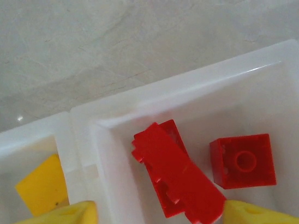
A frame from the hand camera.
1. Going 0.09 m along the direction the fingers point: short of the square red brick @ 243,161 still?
No.
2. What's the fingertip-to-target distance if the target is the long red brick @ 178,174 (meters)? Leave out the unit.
0.032
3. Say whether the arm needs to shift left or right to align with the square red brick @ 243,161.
right
